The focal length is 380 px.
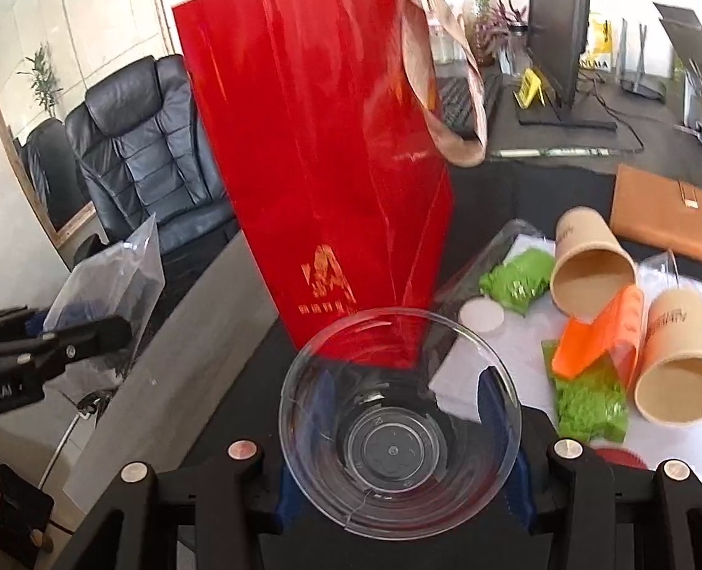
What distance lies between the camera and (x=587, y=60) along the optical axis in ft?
3.056

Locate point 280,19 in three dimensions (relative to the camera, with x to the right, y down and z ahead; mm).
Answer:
(-38, -126, 148)

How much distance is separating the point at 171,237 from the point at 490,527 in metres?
1.300

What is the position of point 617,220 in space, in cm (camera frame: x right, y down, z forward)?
(28.6, -7.0, 33.5)

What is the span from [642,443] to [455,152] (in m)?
0.253

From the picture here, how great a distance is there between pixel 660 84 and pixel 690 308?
1074 millimetres

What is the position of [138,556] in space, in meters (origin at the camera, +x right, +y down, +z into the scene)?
(-0.040, 0.047, 0.047)

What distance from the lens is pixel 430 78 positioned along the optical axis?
0.783 ft

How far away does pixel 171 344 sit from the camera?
388 mm

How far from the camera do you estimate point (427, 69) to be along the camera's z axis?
9.09 inches

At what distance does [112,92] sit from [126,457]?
117.7cm

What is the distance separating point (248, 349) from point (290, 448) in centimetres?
28.6

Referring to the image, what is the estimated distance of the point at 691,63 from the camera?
414 millimetres

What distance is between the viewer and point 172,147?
115.2cm

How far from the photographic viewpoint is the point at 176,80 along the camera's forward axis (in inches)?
40.57

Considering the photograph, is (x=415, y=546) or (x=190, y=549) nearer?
(x=415, y=546)

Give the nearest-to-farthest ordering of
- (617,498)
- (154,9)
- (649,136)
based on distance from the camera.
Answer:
(617,498), (649,136), (154,9)

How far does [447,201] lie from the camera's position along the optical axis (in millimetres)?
419

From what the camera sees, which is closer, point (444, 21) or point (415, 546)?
point (415, 546)

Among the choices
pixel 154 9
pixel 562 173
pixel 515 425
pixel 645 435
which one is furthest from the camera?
pixel 154 9

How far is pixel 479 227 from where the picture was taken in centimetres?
41.2

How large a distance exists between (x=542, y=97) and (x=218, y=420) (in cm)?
83.4
